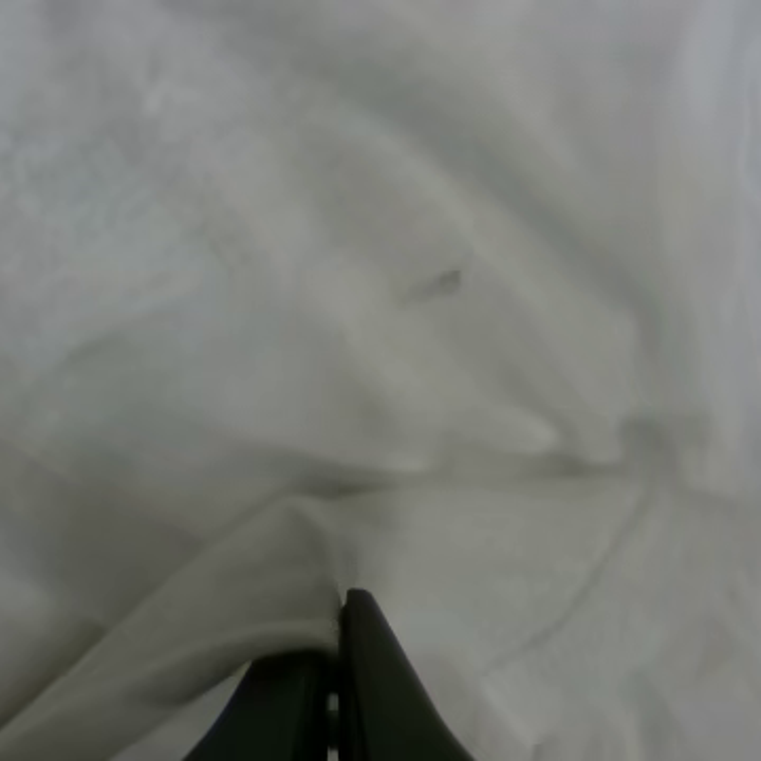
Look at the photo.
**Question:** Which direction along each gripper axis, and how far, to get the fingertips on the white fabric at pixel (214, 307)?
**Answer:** left 2cm / up 4cm / forward 2cm

